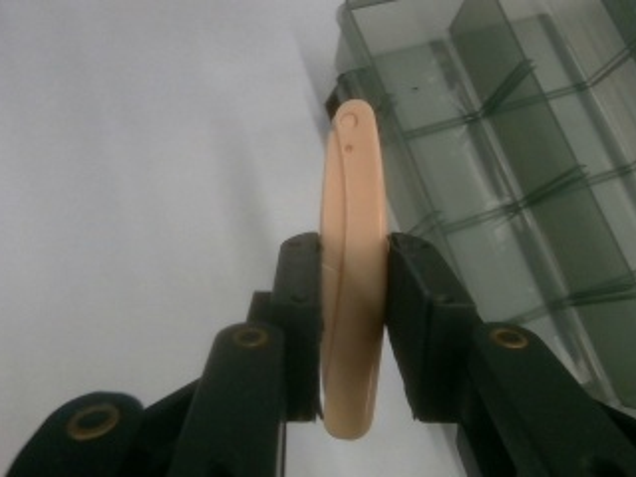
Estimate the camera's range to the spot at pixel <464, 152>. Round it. Around 0.21 metres
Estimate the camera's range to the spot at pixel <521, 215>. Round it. Around 0.20 metres
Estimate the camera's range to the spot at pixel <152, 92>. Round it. Around 0.20 metres
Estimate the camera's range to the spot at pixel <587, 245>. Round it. Around 0.18 metres
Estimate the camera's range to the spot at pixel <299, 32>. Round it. Around 0.21 metres
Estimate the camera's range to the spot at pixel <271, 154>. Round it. Around 0.20 metres
